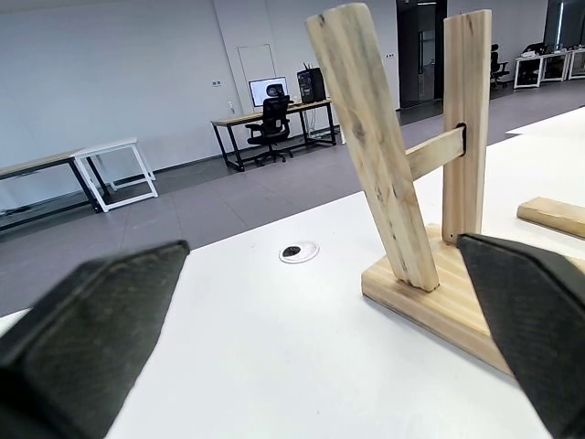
| viewer distance to point (x=153, y=294) | 7 centimeters. |
| depth at point (x=493, y=259) | 8 centimeters. |
| distance camera to point (x=394, y=282) | 28 centimeters. |
| measured distance point (x=493, y=259) to point (x=137, y=324) | 9 centimeters. |
